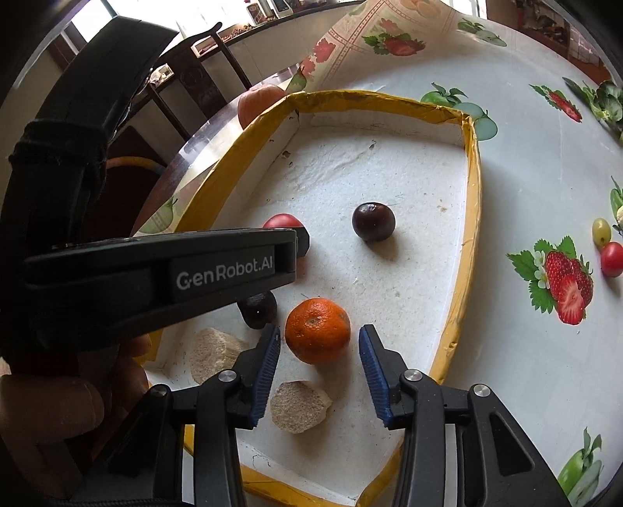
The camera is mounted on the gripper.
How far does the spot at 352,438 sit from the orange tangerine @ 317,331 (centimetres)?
6.8
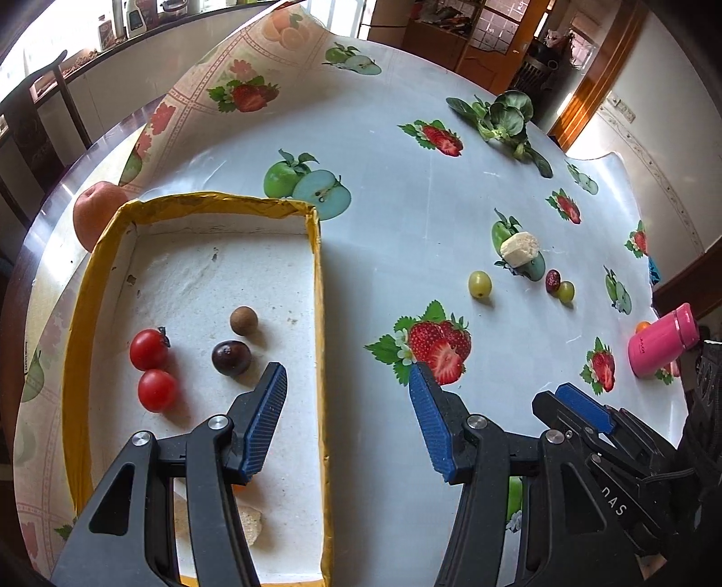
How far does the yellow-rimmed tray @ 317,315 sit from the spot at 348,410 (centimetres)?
7.3
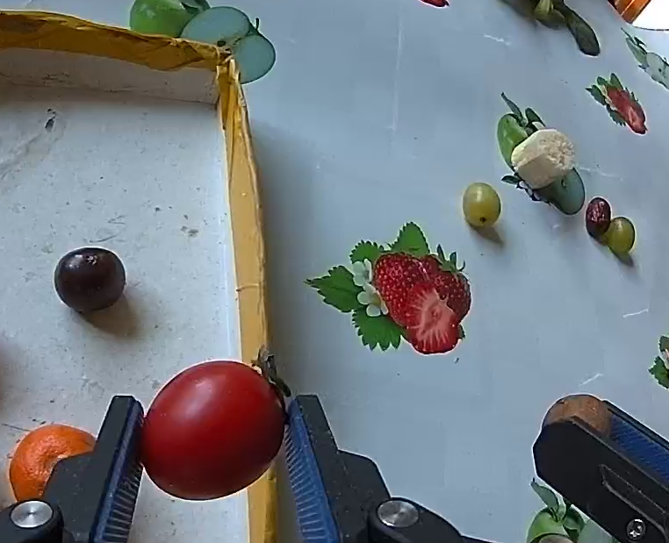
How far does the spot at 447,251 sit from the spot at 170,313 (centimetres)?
16.0
